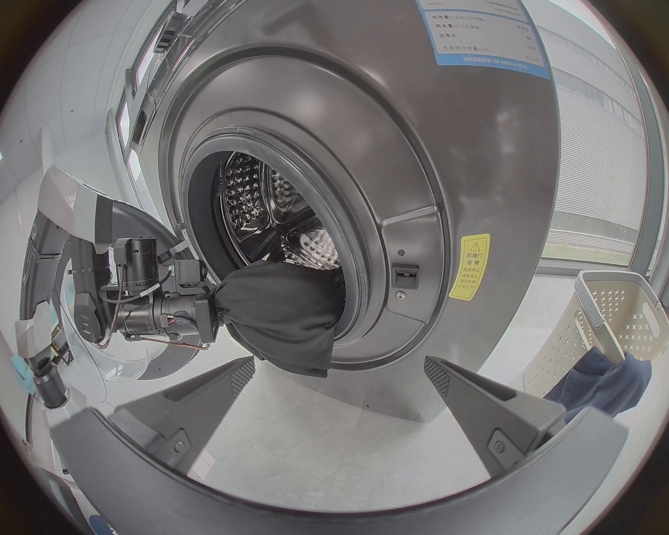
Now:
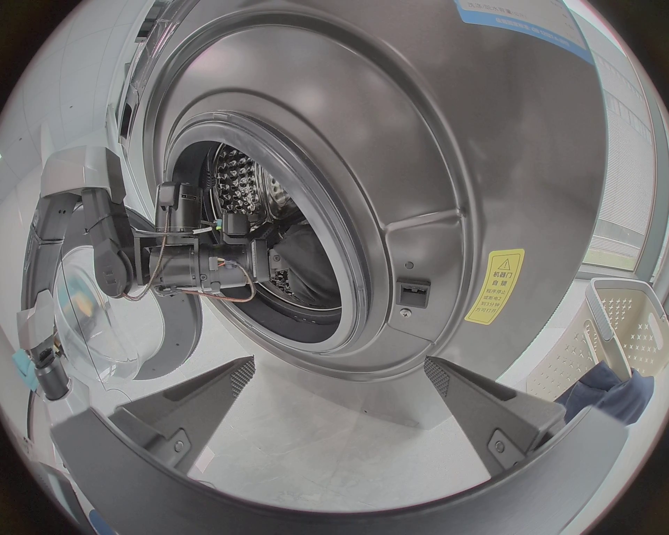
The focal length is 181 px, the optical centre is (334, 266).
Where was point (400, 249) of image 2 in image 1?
[393, 239]
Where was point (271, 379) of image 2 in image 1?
[274, 378]
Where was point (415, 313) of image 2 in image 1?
[409, 295]
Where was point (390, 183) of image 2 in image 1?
[383, 187]
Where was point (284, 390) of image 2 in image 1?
[287, 389]
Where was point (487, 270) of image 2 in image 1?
[461, 252]
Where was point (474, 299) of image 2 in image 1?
[455, 278]
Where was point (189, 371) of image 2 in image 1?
[192, 371]
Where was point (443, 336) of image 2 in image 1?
[433, 315]
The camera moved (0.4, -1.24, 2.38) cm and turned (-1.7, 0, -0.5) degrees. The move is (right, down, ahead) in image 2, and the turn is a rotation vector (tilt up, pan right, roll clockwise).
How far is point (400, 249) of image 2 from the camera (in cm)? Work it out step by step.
In image 1: (393, 239)
Lens distortion: small
Without the rotation = (393, 239) rotated by (1.7, 0, 0.5) degrees = (394, 234)
Parallax in y = 234 - 249 = -15 px
Pixels from centre = 234 - 266 = -32 px
Depth = (focal length × move down - pixels from centre × move ahead) / parallax = (181 × (-1.24) - (-32) × 2.38) / (-15) = (-224.44 - (-76.16)) / (-15) = -148.28 / (-15) = 9.9 cm
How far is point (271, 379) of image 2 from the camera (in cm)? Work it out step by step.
In image 1: (274, 378)
Lens distortion: too large to triangulate
Depth ≈ 52.8 cm
